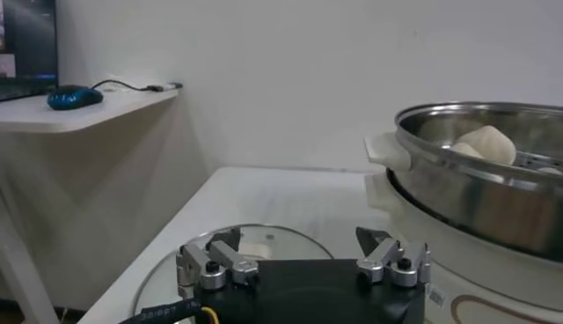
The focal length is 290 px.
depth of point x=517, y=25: 22.2 inches
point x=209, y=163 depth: 31.2 inches
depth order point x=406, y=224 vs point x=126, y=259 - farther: point x=126, y=259
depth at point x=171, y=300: 15.0 inches
